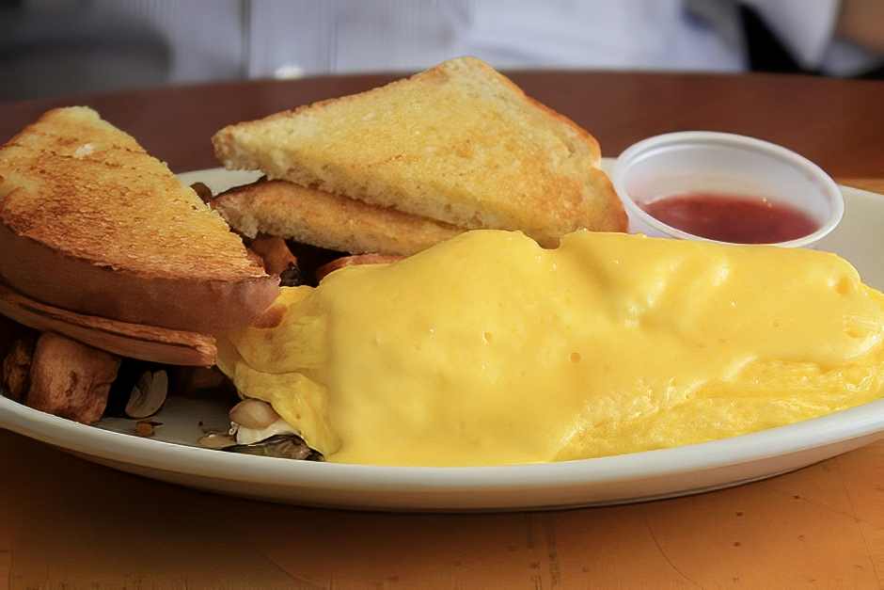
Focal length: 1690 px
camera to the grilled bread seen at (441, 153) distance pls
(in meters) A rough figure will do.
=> 0.50 m
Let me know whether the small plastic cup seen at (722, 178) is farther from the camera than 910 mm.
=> no
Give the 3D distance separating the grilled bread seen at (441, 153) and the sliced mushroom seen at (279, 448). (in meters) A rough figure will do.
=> 0.12 m
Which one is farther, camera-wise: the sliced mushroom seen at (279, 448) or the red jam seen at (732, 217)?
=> the red jam
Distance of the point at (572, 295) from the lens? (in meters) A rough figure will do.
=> 0.42 m
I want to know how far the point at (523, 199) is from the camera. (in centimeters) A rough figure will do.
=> 49 cm
